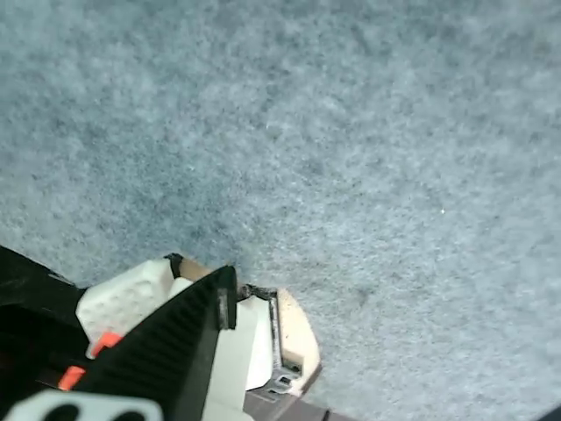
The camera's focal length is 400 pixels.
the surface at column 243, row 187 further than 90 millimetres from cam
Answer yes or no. Yes
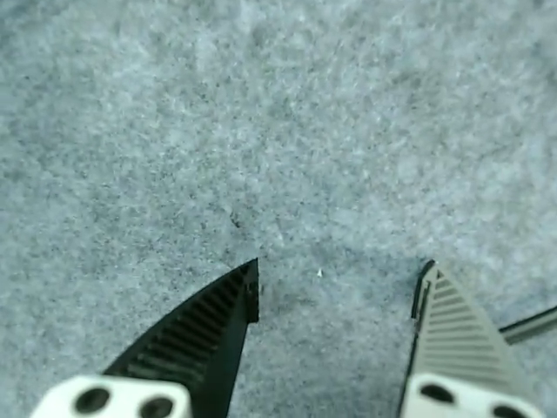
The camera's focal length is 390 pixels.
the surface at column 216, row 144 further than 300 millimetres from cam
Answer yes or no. No
